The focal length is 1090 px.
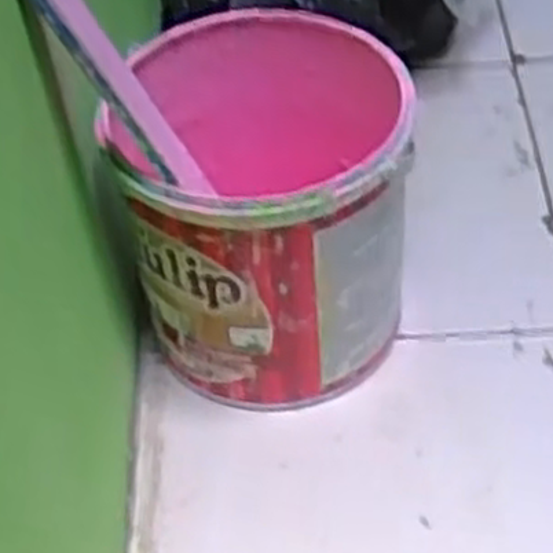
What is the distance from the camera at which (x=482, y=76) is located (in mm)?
988

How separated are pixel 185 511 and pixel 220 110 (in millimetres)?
274

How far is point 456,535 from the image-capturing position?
0.660 m

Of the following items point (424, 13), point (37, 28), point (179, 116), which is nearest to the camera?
point (37, 28)

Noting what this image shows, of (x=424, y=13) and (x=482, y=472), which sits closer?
(x=482, y=472)

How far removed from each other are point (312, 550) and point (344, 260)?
17.8 cm

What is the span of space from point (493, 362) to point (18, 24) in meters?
0.388

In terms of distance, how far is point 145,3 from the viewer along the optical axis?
1285 millimetres

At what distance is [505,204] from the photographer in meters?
0.869

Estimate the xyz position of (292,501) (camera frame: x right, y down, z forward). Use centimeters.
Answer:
(1.0, 14.1, 67.8)

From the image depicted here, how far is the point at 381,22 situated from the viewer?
35.57 inches

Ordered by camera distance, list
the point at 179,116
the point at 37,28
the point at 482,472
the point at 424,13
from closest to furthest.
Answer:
the point at 37,28, the point at 482,472, the point at 179,116, the point at 424,13

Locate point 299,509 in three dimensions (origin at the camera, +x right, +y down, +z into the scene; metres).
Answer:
(0.014, 0.146, 0.674)

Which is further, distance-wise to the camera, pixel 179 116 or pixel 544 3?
pixel 544 3

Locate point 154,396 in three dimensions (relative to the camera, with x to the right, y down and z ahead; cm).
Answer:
(-8.4, 8.3, 75.7)

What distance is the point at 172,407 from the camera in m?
0.744

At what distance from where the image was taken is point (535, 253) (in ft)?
2.725

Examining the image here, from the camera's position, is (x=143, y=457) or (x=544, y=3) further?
(x=544, y=3)

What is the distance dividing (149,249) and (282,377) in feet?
0.391

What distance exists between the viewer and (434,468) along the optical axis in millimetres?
696

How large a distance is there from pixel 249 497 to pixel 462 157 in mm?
365

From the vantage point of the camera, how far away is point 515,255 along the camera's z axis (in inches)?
32.60

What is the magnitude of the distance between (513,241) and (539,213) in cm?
3.3
